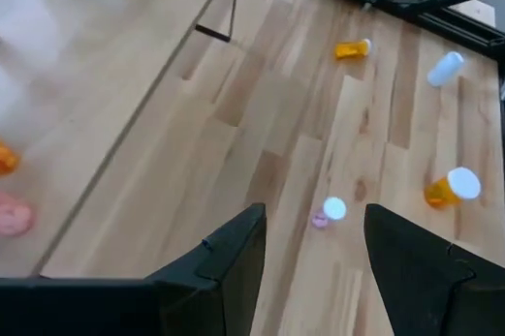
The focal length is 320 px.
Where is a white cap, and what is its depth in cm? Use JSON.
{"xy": [463, 181], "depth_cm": 42.6}
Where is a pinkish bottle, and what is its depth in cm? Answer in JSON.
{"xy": [7, 219], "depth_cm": 20.5}
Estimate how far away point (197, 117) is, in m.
0.439
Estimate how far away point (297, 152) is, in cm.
45.6
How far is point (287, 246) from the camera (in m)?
0.397
